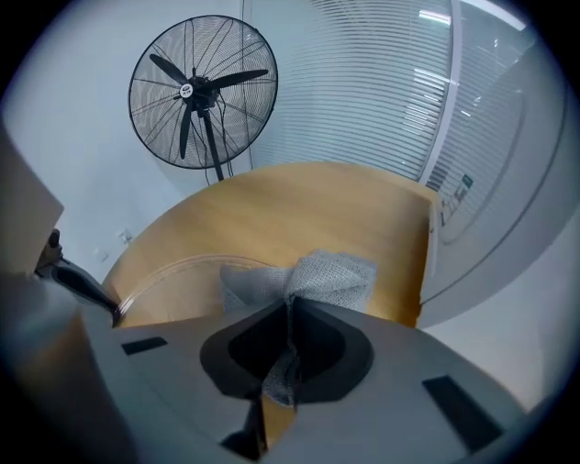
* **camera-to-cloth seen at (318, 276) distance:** 10.4 cm.
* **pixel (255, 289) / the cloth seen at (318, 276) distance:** 5.9 cm.
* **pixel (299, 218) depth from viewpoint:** 20.7 cm.
